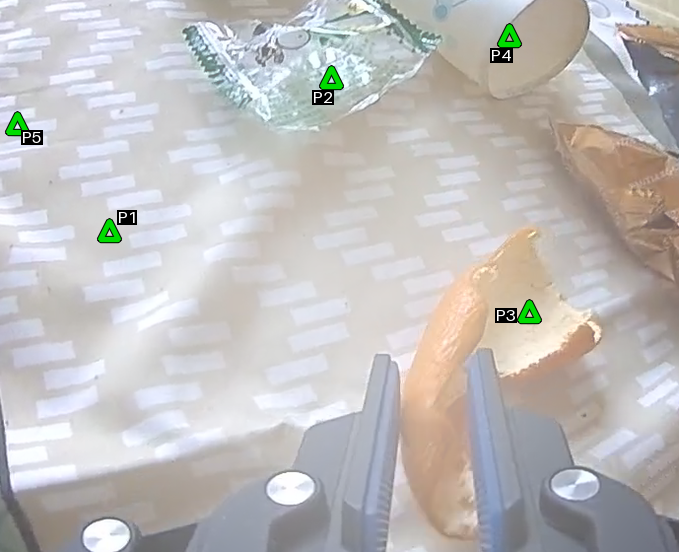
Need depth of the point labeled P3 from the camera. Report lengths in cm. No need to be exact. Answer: 15 cm
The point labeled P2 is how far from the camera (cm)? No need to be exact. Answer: 18 cm
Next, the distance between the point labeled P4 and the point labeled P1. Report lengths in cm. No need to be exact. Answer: 15 cm
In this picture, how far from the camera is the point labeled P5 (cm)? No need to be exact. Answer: 17 cm
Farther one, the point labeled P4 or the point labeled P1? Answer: the point labeled P4
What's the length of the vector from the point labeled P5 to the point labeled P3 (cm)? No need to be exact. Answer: 16 cm
